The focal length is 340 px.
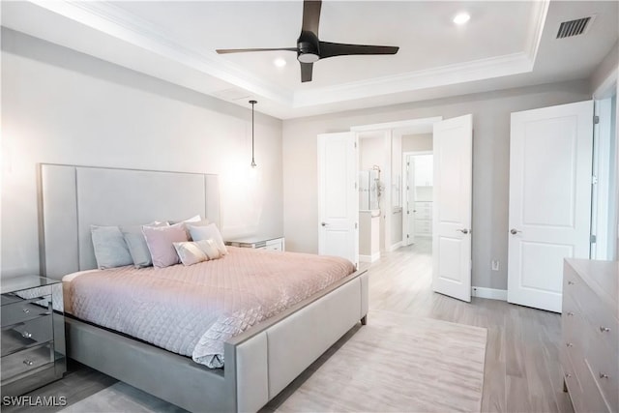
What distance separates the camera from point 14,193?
8.48 feet

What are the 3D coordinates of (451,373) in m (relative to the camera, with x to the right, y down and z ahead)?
(1.01, 1.20, 2.39)

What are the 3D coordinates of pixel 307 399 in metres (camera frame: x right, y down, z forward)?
(-0.02, 1.22, 2.11)

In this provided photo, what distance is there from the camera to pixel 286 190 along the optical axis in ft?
18.8

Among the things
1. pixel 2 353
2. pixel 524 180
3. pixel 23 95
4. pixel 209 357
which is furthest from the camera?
pixel 524 180

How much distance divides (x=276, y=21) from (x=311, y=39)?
30.8 inches

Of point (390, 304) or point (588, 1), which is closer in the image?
point (588, 1)

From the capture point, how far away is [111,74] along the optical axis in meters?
3.23

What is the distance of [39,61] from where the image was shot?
273 cm

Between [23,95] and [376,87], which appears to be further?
[376,87]

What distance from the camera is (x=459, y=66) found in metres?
3.76

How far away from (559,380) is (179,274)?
2.83 meters

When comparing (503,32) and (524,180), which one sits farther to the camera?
(524,180)

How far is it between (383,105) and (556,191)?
2.37 metres

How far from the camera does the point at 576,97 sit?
3.67 meters

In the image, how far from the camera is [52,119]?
2.81 metres

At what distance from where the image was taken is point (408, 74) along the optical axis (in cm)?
404

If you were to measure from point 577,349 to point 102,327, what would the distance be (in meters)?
2.92

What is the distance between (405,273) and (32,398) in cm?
473

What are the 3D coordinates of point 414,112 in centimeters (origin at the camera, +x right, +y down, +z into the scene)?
(144, -128, 459)

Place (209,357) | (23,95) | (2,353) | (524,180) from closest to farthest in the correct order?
(209,357) < (2,353) < (23,95) < (524,180)

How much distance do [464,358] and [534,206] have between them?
2.04 meters

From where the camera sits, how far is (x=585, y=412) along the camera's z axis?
5.13ft
